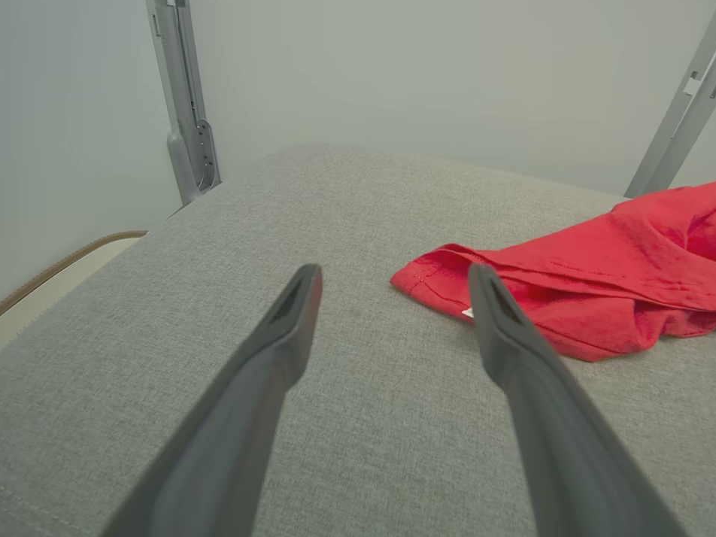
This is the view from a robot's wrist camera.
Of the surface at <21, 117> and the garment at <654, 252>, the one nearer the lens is the garment at <654, 252>.
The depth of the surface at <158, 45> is 0.683m.
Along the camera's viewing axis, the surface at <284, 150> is 0.510m out.
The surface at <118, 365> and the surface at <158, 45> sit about 0.703m from each other.
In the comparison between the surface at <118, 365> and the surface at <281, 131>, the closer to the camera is the surface at <118, 365>.
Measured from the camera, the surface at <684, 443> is 0.188m away.
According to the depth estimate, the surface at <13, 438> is 0.197m from the camera.
